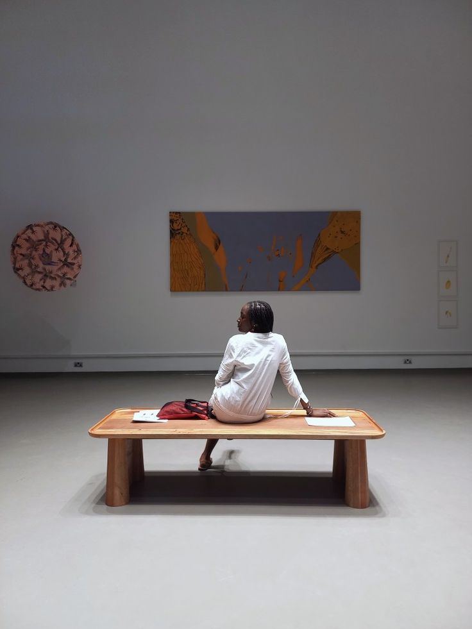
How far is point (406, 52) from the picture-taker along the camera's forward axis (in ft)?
26.4

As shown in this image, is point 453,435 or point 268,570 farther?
point 453,435

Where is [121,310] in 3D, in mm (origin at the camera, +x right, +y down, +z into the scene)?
(-1720, -58, 8078)

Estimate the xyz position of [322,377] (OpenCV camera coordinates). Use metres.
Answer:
(1.19, 0.87, 7.39)

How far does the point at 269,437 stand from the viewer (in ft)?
9.85

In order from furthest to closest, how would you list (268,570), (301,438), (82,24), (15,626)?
1. (82,24)
2. (301,438)
3. (268,570)
4. (15,626)

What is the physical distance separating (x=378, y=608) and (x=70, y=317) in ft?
22.4

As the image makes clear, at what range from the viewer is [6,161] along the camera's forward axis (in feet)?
26.4

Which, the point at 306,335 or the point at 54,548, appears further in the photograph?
the point at 306,335

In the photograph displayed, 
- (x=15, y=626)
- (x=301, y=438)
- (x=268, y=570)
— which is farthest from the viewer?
(x=301, y=438)

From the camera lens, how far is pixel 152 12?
7.97 m

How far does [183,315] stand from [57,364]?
204 cm

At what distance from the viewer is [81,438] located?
4555mm

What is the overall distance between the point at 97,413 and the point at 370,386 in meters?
3.38

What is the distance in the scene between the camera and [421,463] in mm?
3852

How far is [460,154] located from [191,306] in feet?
15.3

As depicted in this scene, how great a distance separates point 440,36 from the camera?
8055 mm

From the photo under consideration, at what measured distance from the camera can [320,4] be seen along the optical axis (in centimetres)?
800

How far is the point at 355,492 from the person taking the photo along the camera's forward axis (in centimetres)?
304

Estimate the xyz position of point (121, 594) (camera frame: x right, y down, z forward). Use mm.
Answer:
(-461, 1125, 2164)

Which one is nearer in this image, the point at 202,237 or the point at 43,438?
the point at 43,438

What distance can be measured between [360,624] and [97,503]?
5.63 ft

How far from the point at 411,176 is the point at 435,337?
8.10ft
